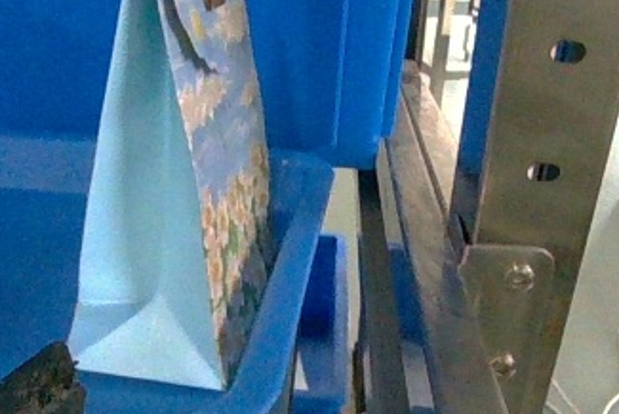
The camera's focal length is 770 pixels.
- how much to nudge the hand left or right for the bag @ (179, 172)
- Left 2 in
- Suppose you drive the end effector forward by 2 in. Would you still come up short of the bag @ (179, 172)? Yes or no?
- Yes
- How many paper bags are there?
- One
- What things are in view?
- A floral paper bag, blue plastic bins, a metal shelf frame
- Quick one: lateral offset from the jaws to the steel upright post @ (568, 10)?
- Right 3 in
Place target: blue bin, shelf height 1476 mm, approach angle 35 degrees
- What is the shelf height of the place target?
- The shelf height of the place target is 1476 mm.
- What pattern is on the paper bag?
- It has a painted-style floral print on its front.
- I want to know how far the steel upright post @ (568, 10) is from the camera.
- 11 in
